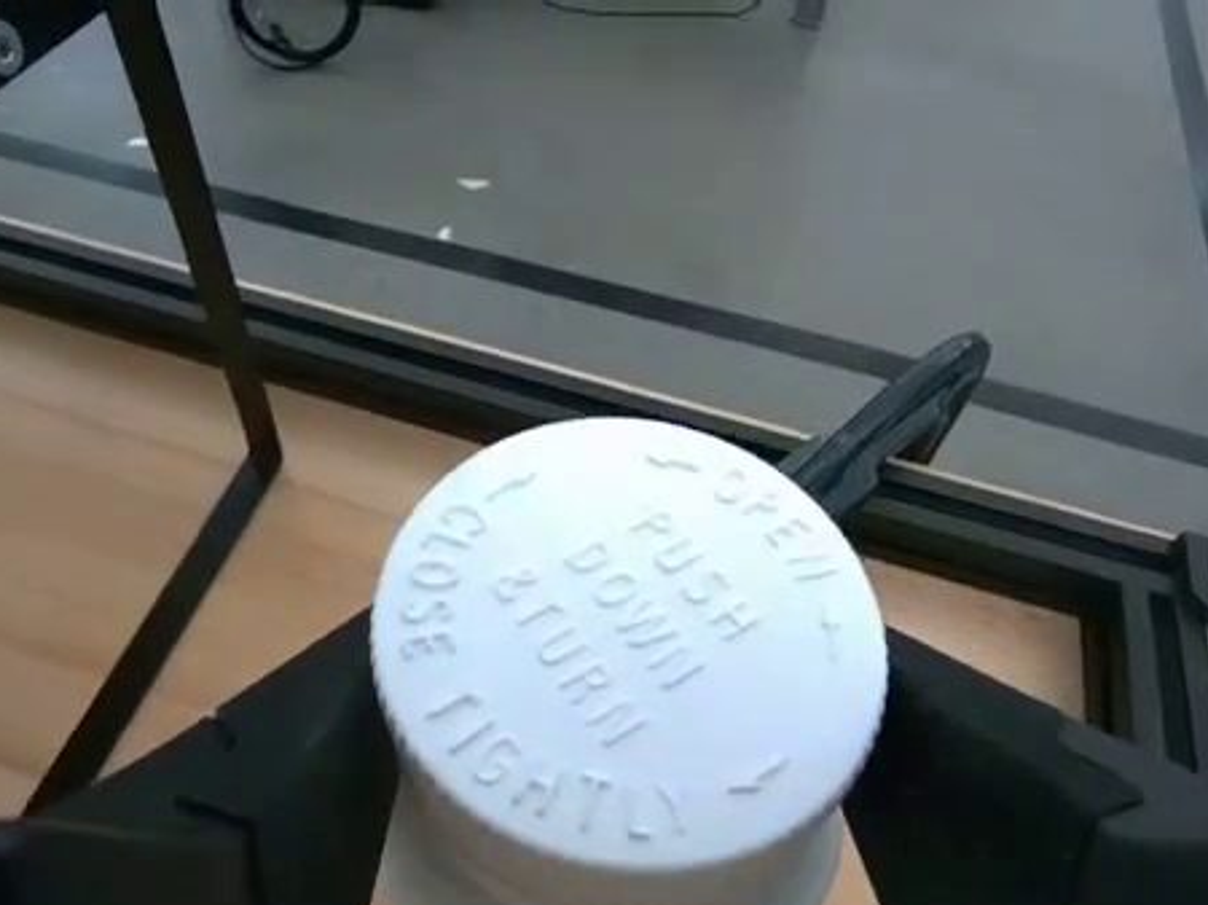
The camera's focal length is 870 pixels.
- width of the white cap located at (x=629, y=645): 5.0 cm
